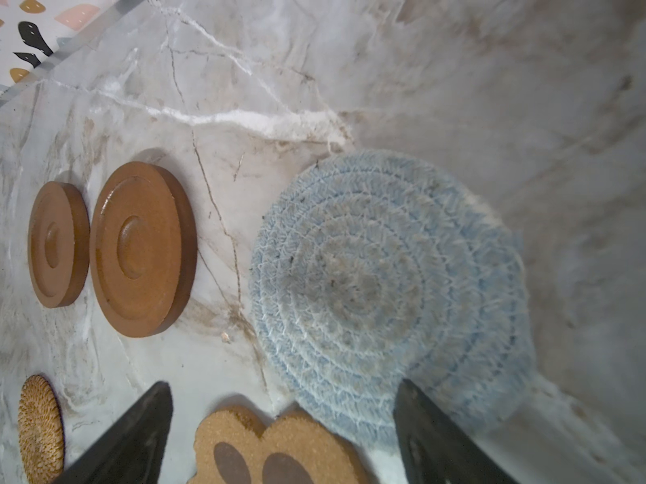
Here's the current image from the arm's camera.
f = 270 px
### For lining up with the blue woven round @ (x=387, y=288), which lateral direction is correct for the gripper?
Right.

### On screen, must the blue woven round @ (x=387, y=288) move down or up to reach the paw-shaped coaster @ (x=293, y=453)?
Down.

